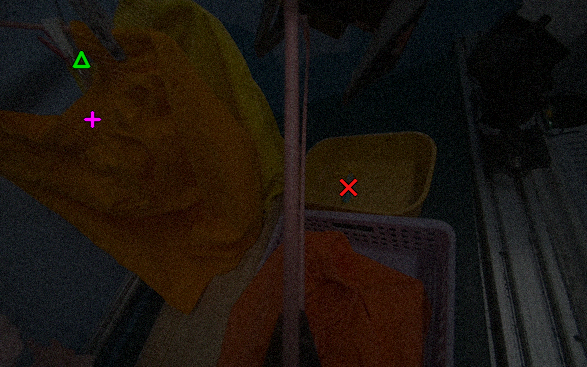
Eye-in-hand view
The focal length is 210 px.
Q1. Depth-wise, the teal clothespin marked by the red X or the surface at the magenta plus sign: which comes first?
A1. the surface at the magenta plus sign

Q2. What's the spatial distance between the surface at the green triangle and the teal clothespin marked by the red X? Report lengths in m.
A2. 0.414 m

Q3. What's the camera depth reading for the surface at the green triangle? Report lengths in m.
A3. 0.196 m

